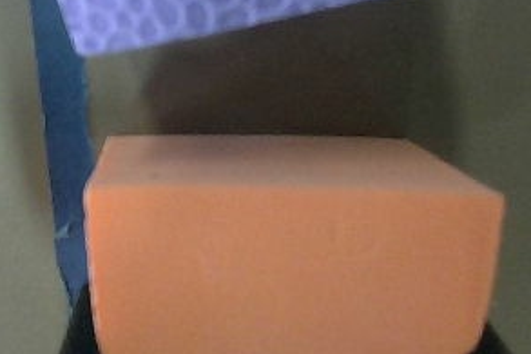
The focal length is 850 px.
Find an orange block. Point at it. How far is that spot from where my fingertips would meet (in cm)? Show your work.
Where the fingertips would meet: at (273, 325), depth: about 15.9 cm
Orange block: at (292, 285), depth: about 12.7 cm
Forward = object depth - fingertip depth = 12.7 - 15.9 = -3.2 cm
Right of the fingertips: about 0.1 cm
Down from the fingertips: about -1.4 cm
Straight-line distance = sqrt(forward^2 + right^2 + down^2) = sqrt((-3.2)^2 + 0.1^2 + (-1.4)^2) = 3.5 cm
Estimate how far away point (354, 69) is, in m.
0.178
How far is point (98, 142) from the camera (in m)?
0.181
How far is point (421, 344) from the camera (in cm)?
12.8
